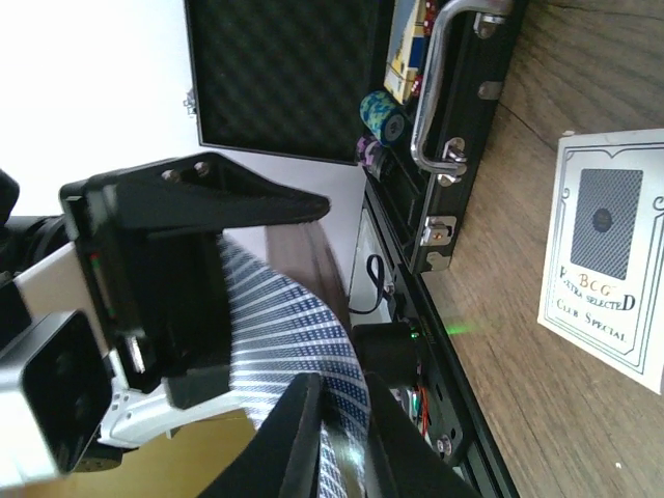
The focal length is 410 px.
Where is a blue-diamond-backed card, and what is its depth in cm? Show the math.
Location: (603, 287)
Edges: (601, 134), (601, 359)
Span in pixels = 359 - 134 = 225 px
Real span ~ 8.9 cm
Distance = focal length * real span / span in pixels = 410 * 8.9 / 225 = 16.2 cm
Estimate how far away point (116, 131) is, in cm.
53.1
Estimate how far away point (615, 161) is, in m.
0.150
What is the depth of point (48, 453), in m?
0.119
